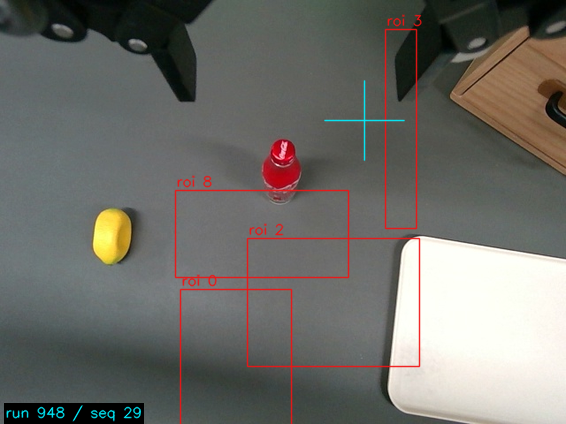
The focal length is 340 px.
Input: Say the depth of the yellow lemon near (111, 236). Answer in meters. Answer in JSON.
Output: {"answer_m": 0.502}
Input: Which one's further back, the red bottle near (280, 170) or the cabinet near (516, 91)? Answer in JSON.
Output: {"answer": "cabinet"}
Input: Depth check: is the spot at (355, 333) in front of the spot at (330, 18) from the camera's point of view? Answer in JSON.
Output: {"answer": true}
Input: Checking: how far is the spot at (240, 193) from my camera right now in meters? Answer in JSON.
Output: {"answer_m": 0.568}
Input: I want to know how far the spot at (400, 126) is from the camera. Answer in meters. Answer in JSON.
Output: {"answer_m": 0.591}
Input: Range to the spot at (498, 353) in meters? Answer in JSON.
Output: {"answer_m": 0.529}
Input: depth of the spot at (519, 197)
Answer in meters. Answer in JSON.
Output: {"answer_m": 0.573}
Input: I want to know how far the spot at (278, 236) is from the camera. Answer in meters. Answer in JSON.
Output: {"answer_m": 0.556}
